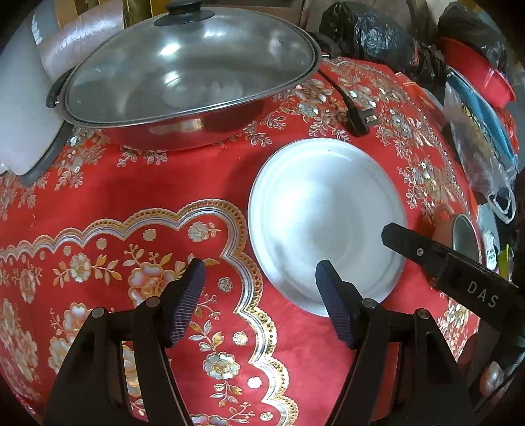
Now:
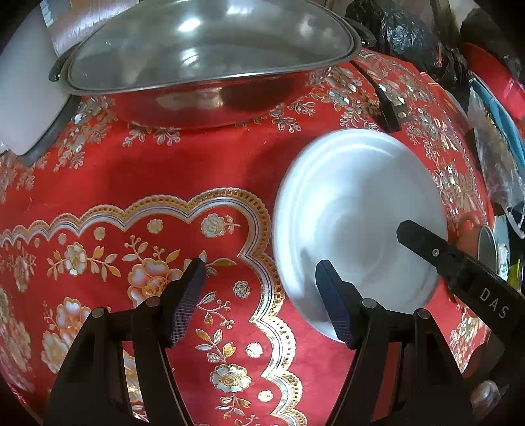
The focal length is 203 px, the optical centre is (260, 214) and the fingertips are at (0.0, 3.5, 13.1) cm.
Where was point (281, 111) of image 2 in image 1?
[254, 127]
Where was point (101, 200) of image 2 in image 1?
[101, 215]
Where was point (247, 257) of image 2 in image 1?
[228, 257]
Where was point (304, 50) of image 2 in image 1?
[273, 69]
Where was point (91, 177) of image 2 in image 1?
[91, 195]
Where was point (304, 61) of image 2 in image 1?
[272, 82]
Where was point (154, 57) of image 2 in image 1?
[140, 83]
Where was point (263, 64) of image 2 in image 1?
[238, 84]
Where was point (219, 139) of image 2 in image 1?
[200, 158]
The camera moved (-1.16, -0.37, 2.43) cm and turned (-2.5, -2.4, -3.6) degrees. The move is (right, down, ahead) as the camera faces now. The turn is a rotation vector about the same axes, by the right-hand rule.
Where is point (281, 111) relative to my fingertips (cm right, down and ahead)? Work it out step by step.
Match in image 1: (254, 127)
Lens distortion: too large to triangulate
Estimated depth ≈ 16.7 cm
Right of the camera ≈ 1.9 cm
Down from the camera ≈ -9.4 cm
Offset = (right, down, depth) - fingertips = (1.9, -9.4, 16.7) - (0.0, 3.5, 13.1) = (1.9, -12.9, 3.6) cm
Would closing now pinch that exact spot? no
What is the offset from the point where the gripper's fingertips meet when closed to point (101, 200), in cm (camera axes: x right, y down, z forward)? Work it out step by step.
Match in image 1: (101, 215)
Lens distortion: too large to triangulate
Estimated depth ≈ 12.7 cm
Right of the camera ≈ -12.9 cm
Down from the camera ≈ -1.2 cm
Offset = (right, down, depth) - fingertips = (-12.9, -1.2, 12.7) - (0.0, 3.5, 13.1) = (-12.9, -4.7, -0.4) cm
Would closing now pinch that exact spot? no
